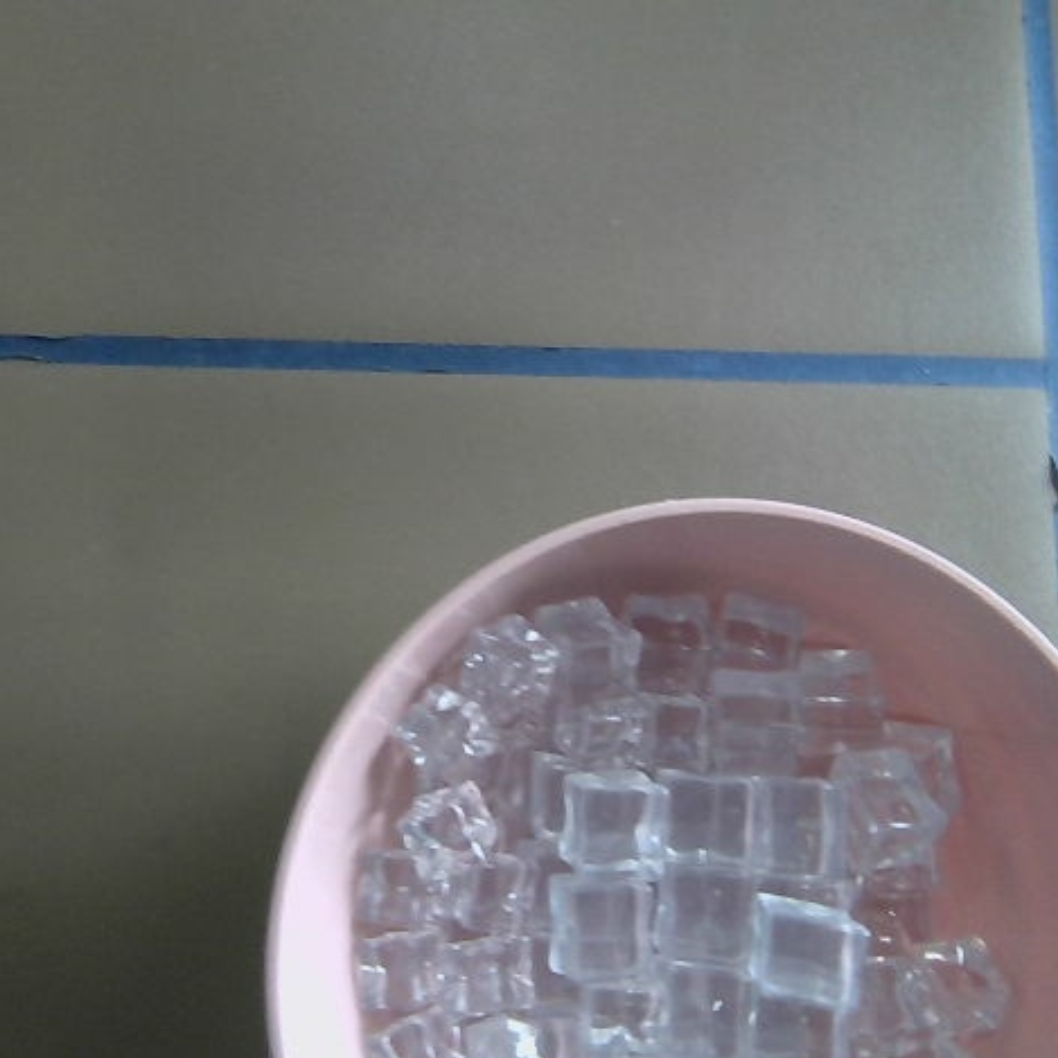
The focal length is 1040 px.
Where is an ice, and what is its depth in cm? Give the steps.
Pixel: (601, 912)
Edges: (600, 876), (600, 982)
Apparent span = 982 - 876 = 106 px
Physical span ~ 2.6 cm
Depth = focal length * physical span / apparent span = 1040 * 2.6 / 106 = 25.5 cm
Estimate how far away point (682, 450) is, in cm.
34.6
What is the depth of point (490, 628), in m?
0.276
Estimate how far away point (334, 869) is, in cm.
26.1
